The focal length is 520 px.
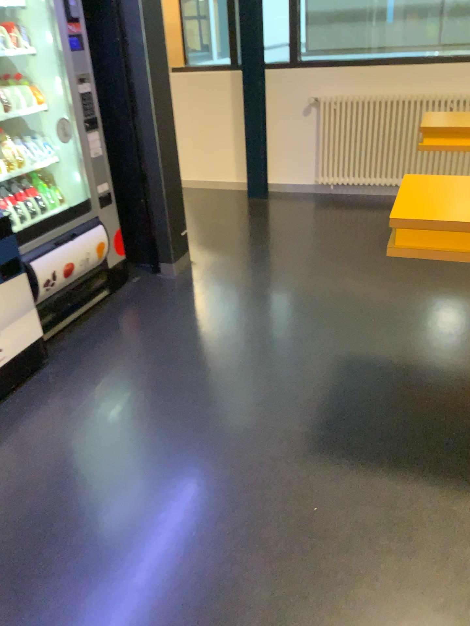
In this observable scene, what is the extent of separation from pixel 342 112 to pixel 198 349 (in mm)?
2868

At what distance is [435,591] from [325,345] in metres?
1.28

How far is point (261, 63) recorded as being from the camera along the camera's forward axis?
14.7 feet

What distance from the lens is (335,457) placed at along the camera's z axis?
1900 millimetres

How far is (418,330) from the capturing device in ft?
8.61

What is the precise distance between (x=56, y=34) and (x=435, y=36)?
9.96 feet

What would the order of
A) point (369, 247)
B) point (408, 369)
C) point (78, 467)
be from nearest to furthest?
point (78, 467) < point (408, 369) < point (369, 247)

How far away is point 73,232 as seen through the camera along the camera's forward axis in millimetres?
2812

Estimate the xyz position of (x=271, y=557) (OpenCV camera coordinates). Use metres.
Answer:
(0.11, 0.75, 1.56)

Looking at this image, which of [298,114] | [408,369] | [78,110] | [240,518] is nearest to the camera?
[240,518]

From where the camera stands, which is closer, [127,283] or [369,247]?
[127,283]

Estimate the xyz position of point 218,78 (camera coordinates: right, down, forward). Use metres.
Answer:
(-0.15, -2.08, 4.76)

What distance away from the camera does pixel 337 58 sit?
436cm

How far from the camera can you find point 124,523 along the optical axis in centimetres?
170

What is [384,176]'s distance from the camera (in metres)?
4.57

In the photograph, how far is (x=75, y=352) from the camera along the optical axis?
263 cm

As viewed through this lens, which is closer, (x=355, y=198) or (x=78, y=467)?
(x=78, y=467)

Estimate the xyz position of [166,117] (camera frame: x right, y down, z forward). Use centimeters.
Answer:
(-40, -113, 312)

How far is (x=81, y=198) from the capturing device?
9.69ft

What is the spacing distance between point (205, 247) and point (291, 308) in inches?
42.8

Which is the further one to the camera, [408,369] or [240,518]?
[408,369]

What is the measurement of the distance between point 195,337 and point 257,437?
2.69 feet

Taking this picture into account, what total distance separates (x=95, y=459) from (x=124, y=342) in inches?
32.9
